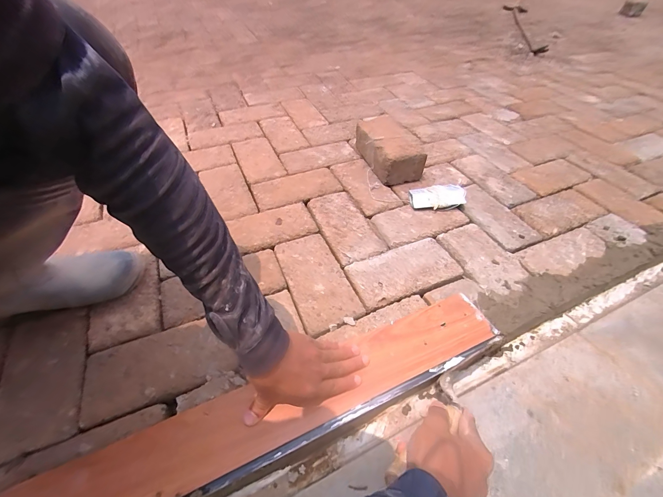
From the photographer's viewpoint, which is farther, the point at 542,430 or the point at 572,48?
the point at 572,48

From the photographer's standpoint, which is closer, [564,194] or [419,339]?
[419,339]

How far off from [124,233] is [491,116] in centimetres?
113.0

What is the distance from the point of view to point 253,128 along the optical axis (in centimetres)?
90.9

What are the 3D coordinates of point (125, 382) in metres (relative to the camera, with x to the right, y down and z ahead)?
(-0.289, 0.188, 0.411)

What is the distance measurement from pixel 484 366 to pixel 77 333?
647 millimetres

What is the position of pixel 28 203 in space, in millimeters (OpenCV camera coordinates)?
(-331, -49, 320)

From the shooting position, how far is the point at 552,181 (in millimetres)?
742

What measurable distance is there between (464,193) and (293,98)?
73.6 cm

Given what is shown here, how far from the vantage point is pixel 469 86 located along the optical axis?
3.833 feet

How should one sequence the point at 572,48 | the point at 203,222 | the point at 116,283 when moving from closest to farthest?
the point at 203,222 < the point at 116,283 < the point at 572,48

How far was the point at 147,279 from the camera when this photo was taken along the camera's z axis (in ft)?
1.727

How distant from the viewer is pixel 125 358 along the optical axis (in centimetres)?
43.5

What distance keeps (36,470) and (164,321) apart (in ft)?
0.689

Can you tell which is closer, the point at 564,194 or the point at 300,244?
the point at 300,244

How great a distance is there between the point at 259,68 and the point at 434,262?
1.188 metres

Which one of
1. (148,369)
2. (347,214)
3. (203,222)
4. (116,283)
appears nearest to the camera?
(203,222)

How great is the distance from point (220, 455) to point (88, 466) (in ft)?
0.503

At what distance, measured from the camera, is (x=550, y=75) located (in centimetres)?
122.4

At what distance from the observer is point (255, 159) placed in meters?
0.788

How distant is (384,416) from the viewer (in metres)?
0.417

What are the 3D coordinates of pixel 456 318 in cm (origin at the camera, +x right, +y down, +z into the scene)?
(20.2, 11.4, 47.4)

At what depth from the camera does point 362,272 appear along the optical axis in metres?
0.549
